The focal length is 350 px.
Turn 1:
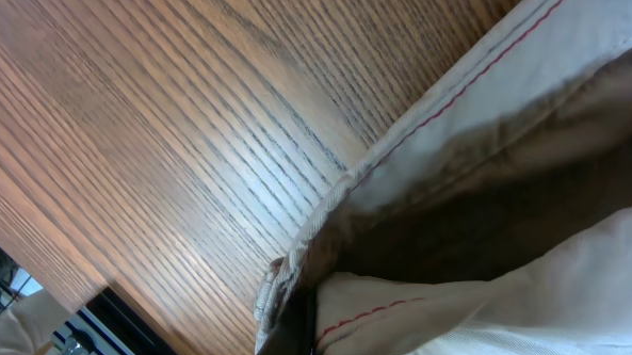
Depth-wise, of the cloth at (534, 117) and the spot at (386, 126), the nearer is the cloth at (534, 117).
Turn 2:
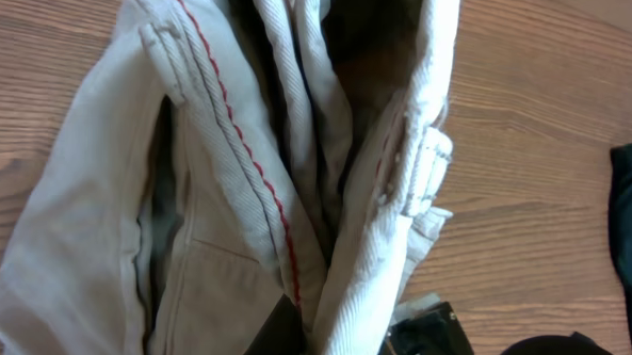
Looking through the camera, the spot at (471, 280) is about 36 cm away.
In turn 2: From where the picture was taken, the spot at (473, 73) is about 38 cm away.
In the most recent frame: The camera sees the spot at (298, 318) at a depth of 8 cm.
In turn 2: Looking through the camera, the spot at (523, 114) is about 40 cm away.
